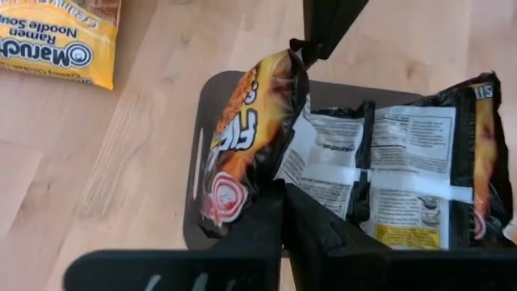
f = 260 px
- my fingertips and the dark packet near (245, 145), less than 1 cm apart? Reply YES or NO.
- NO.
